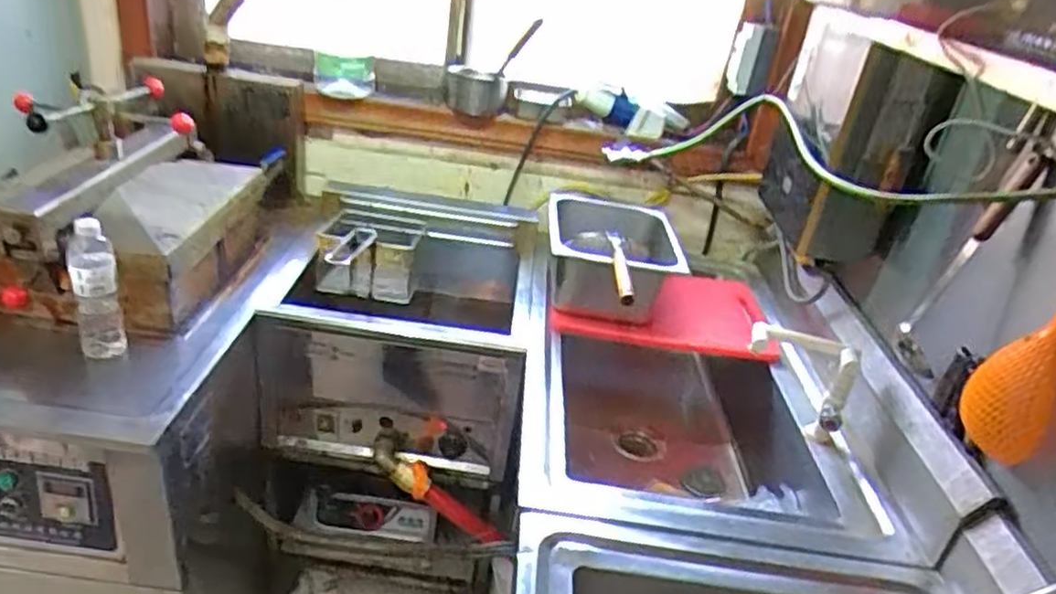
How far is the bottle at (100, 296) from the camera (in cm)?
111.2
